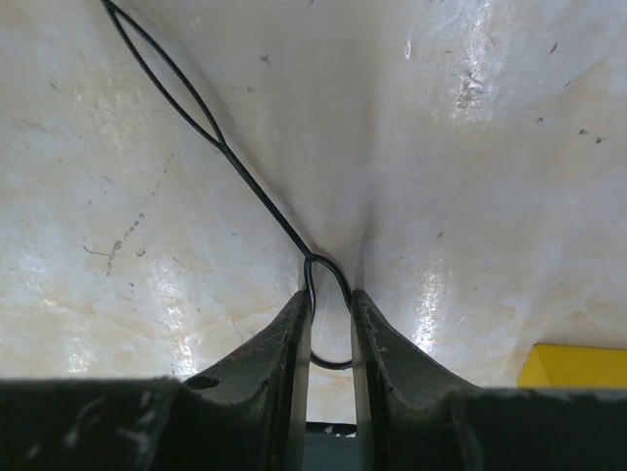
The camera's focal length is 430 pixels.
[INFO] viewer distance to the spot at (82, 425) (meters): 0.03
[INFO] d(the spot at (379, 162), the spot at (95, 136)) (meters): 0.08
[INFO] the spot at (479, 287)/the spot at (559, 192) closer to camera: spot at (559, 192)
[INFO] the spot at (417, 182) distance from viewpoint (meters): 0.12
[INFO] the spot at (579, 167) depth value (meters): 0.11
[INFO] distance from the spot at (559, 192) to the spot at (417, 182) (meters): 0.04
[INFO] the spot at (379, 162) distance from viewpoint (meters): 0.12
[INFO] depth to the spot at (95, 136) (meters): 0.12
